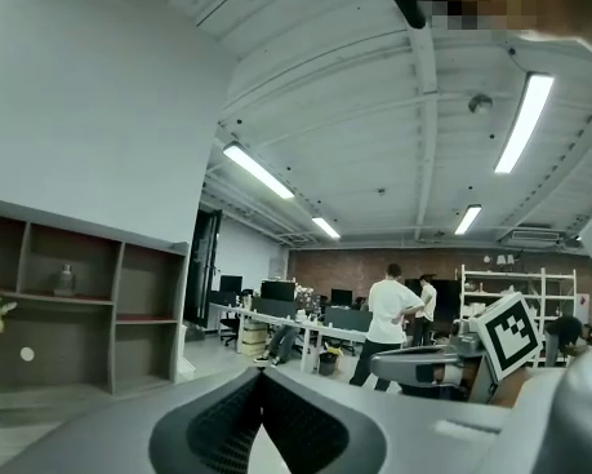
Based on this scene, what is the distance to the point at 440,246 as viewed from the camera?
433.9 cm

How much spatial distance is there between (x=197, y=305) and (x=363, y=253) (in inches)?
160.70

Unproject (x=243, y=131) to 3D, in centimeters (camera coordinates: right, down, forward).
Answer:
(-57.0, -125.4, 213.9)

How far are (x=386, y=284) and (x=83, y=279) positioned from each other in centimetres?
234.0

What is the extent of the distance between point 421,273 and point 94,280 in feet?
17.823

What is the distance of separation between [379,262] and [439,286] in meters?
1.500

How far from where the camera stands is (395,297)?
1.883 m

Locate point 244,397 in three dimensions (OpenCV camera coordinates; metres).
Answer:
(-0.022, 0.075, 0.071)

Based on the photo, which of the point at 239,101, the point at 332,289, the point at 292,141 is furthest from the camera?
the point at 332,289

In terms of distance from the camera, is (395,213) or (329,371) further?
(395,213)

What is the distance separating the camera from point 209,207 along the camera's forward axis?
3623mm

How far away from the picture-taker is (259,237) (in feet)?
17.475

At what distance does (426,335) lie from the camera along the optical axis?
3136 mm

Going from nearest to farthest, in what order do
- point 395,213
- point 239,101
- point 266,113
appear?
1. point 239,101
2. point 266,113
3. point 395,213

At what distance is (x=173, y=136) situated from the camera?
808 millimetres

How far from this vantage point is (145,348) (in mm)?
566

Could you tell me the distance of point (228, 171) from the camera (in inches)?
111.54

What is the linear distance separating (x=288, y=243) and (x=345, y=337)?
3.529 m

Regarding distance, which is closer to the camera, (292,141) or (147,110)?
(147,110)

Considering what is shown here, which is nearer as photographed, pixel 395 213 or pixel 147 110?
pixel 147 110

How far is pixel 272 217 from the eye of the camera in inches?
165.33

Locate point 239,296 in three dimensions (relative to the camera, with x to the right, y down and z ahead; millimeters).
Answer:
(-1032, 1086, 3351)

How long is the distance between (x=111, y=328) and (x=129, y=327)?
156 millimetres
